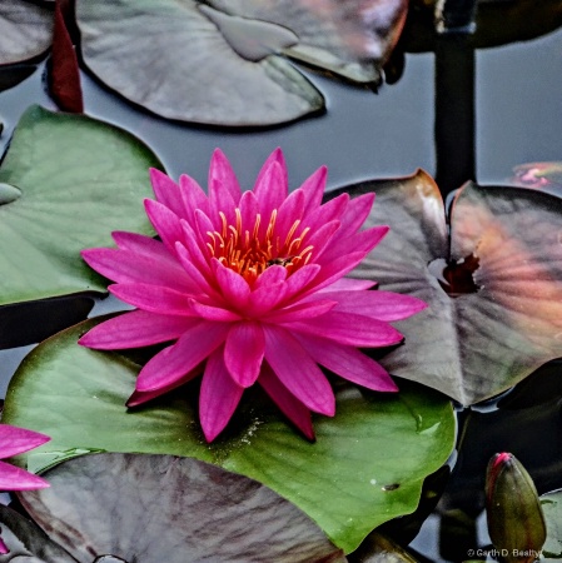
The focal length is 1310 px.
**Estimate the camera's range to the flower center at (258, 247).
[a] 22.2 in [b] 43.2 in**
[a] 22.2 in

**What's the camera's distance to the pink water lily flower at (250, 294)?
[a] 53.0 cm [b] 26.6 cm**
[a] 53.0 cm

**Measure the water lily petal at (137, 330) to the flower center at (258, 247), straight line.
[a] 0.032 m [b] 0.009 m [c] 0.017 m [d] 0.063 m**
[d] 0.063 m

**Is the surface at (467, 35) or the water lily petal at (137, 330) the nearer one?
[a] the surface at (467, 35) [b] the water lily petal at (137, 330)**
[b] the water lily petal at (137, 330)

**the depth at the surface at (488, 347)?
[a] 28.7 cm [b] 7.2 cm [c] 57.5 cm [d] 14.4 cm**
[c] 57.5 cm

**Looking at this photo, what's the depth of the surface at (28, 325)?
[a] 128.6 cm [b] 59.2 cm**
[b] 59.2 cm

